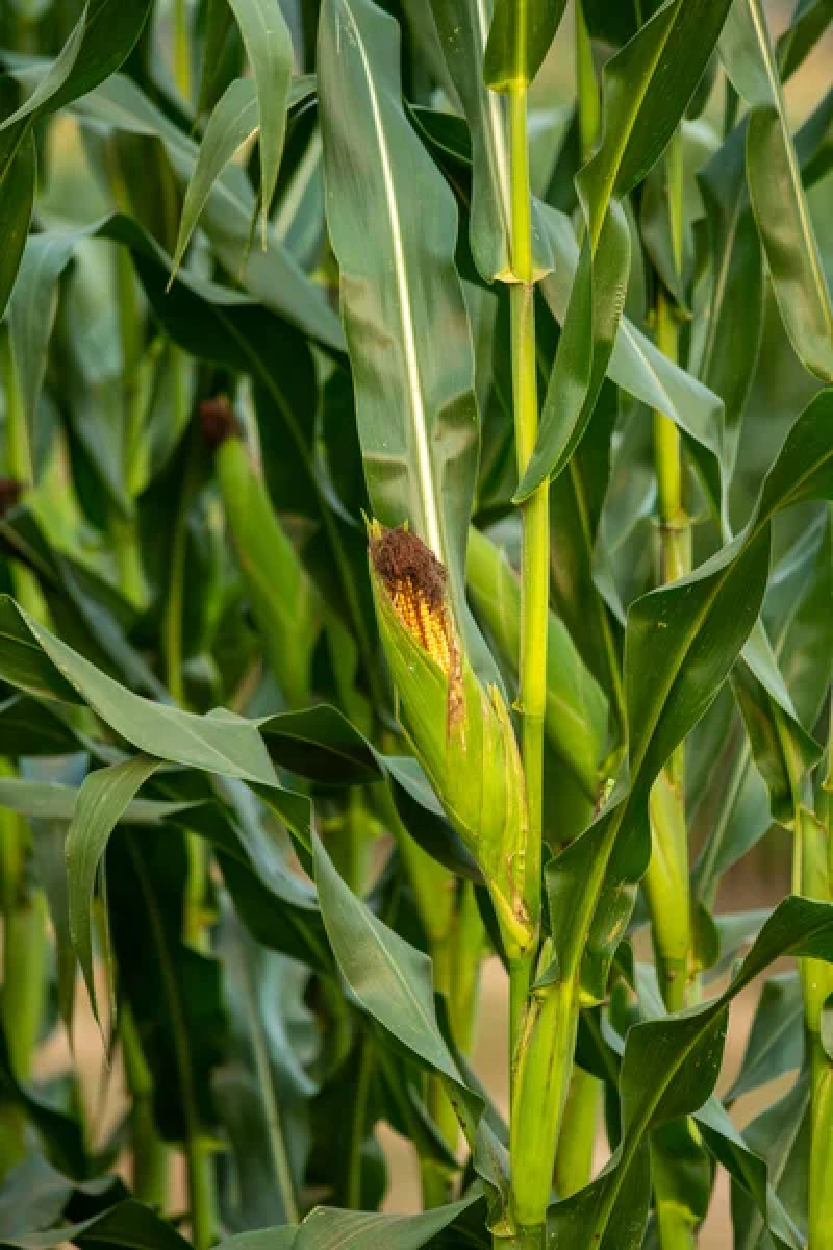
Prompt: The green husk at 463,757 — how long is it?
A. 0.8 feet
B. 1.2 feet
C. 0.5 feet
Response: A

